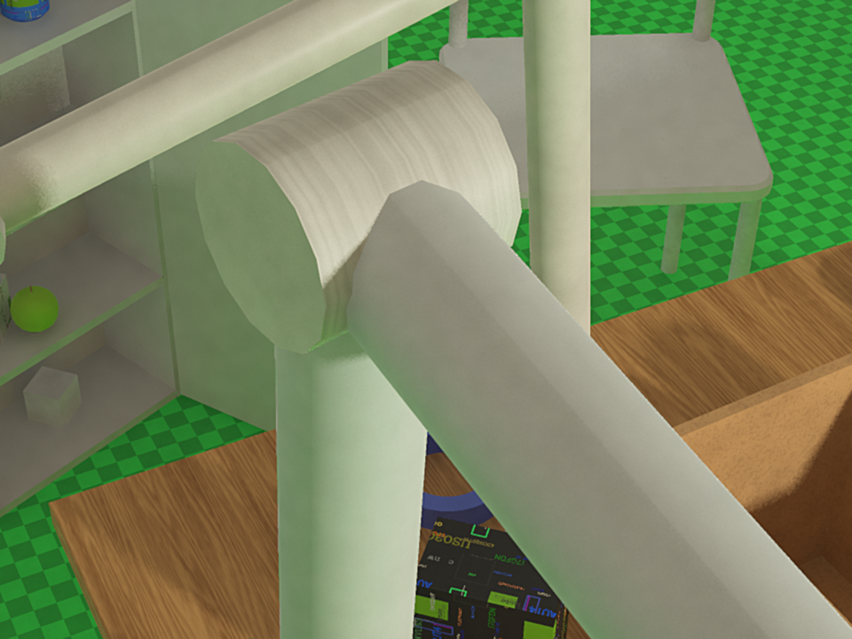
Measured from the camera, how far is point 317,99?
67.9 centimetres

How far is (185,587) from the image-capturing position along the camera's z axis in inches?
51.75

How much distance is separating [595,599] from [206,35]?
1651mm

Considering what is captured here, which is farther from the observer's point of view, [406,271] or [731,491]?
[731,491]

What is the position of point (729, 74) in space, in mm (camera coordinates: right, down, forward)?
(457, -370, 2476)

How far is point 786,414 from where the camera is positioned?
1.19 m

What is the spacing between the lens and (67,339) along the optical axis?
233.2 cm

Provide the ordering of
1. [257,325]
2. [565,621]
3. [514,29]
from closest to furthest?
[257,325] < [565,621] < [514,29]

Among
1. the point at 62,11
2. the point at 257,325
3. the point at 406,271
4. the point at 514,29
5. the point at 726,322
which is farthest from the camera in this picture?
the point at 514,29

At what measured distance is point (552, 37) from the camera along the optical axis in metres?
0.99

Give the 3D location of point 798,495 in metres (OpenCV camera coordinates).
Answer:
(0.287, 0.136, 1.269)

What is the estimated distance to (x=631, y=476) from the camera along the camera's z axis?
56.6 centimetres

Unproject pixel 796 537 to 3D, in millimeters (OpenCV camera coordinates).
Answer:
(294, 173, 1306)

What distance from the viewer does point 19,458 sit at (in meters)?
2.46

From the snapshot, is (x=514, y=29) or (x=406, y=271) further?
(x=514, y=29)

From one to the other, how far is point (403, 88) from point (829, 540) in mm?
787

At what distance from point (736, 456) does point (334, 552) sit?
483 millimetres

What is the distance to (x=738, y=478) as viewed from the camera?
121.0 cm

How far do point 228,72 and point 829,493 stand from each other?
642mm

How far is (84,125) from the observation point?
2.887 ft

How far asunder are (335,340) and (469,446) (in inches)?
4.45

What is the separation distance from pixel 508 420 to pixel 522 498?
0.093ft
